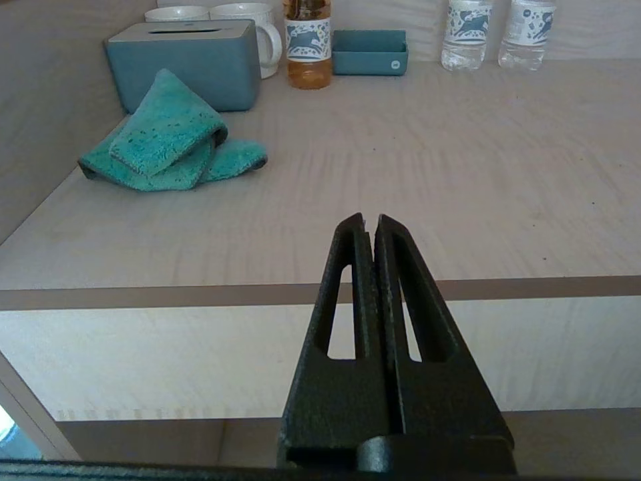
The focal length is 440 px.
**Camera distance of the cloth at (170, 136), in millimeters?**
around 361 millimeters

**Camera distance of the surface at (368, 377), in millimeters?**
around 80 millimeters

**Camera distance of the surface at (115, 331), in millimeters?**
around 321 millimeters

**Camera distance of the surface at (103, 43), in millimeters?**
around 496 millimeters

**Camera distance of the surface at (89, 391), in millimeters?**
around 370 millimeters

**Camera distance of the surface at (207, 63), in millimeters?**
around 507 millimeters

